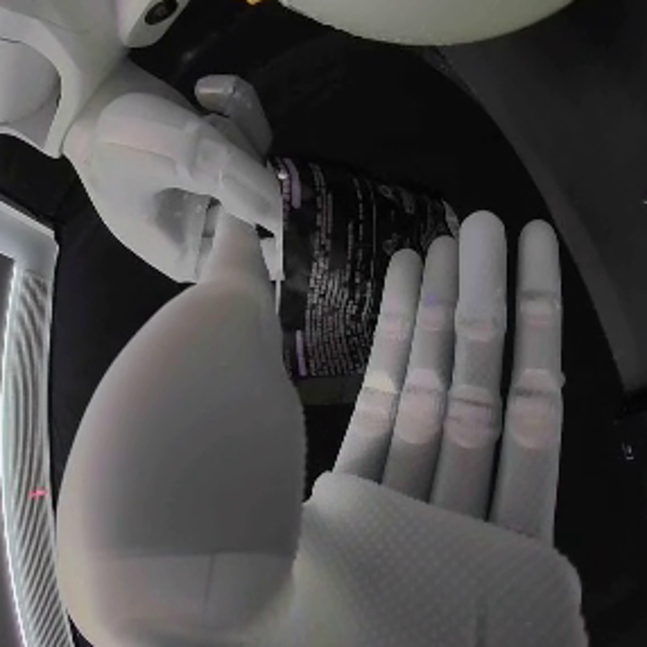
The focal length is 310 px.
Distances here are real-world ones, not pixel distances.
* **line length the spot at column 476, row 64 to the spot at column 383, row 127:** 42.1 centimetres.
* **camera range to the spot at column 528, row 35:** 14.2 centimetres.
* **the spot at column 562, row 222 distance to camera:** 18.7 centimetres.
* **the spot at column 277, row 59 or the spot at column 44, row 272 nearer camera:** The spot at column 277, row 59.
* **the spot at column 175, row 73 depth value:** 90.8 centimetres.
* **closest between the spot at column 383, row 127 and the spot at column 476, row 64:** The spot at column 476, row 64.
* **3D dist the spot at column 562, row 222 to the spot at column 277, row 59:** 84.9 centimetres.
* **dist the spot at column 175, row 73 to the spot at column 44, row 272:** 94.0 centimetres.
